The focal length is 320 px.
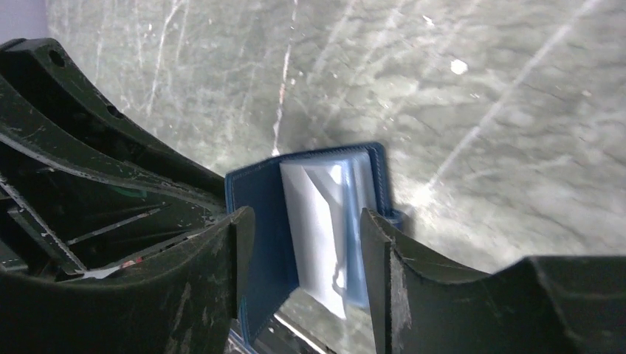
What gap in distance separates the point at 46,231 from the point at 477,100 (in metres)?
0.214

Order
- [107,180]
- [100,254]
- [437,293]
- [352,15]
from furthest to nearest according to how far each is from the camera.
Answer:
[352,15] > [100,254] > [107,180] > [437,293]

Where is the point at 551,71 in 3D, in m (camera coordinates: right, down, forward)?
(0.105, -0.047, 0.143)

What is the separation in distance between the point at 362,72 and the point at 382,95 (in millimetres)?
20

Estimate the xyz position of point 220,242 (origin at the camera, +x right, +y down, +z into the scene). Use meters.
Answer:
(-0.032, 0.021, 0.103)

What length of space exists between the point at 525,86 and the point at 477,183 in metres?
0.052

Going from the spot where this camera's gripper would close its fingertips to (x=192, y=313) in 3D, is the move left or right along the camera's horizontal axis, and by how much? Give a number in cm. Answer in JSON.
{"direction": "left", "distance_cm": 2.6}

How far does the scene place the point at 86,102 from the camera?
0.157 metres

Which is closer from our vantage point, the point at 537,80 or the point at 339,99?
the point at 537,80

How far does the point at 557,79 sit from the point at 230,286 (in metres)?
0.163

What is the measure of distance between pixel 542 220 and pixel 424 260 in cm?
11.0

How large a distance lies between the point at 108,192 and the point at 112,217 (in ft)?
0.049

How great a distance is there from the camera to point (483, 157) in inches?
6.51

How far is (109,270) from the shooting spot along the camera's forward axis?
0.544 ft

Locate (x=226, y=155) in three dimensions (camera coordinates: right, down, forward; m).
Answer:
(-0.084, -0.018, 0.291)

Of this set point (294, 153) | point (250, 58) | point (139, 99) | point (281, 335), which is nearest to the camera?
point (294, 153)

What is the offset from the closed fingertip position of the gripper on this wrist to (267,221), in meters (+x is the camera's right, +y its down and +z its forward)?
(-0.026, 0.010, 0.049)

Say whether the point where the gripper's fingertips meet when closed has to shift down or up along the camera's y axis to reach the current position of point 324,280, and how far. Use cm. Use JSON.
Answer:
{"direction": "down", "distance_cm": 4.8}

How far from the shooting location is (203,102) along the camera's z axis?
0.297 meters

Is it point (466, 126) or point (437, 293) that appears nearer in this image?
point (437, 293)

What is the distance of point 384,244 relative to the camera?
9.5 cm

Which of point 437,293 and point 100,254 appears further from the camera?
point 100,254

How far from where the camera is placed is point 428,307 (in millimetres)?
58

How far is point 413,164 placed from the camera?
0.189 m

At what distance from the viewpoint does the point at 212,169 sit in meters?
0.307

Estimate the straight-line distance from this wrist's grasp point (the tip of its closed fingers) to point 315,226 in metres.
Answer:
0.050

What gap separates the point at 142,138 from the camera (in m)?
0.172
